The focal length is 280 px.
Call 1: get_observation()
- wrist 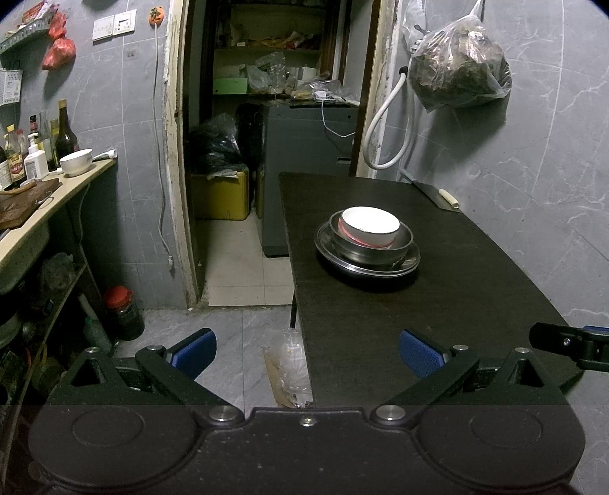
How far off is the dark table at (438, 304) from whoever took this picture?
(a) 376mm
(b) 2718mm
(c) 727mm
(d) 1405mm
(a) 376mm

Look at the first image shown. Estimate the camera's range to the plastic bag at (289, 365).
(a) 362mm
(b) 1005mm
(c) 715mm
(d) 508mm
(c) 715mm

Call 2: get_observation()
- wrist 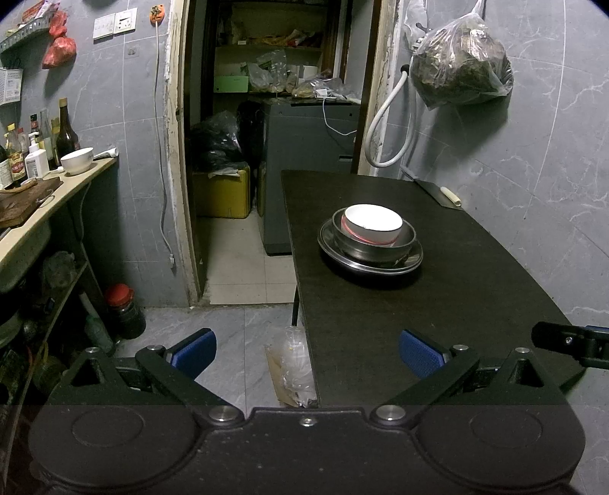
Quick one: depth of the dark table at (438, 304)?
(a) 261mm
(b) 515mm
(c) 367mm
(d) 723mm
(c) 367mm

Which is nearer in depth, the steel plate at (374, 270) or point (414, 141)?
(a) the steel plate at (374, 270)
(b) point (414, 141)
(a) the steel plate at (374, 270)

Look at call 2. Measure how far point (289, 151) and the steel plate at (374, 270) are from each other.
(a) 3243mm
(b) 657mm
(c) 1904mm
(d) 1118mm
(d) 1118mm

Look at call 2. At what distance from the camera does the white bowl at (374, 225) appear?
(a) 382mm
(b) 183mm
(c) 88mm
(a) 382mm

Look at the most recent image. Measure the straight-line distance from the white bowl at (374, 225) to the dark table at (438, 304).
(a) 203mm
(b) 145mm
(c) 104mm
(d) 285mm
(b) 145mm

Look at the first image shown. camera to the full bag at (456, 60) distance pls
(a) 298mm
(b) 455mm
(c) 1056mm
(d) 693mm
(b) 455mm

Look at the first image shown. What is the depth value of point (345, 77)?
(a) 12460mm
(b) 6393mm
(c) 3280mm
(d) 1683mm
(d) 1683mm

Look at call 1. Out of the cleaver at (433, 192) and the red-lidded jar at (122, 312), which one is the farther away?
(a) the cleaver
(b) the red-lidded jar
(b) the red-lidded jar

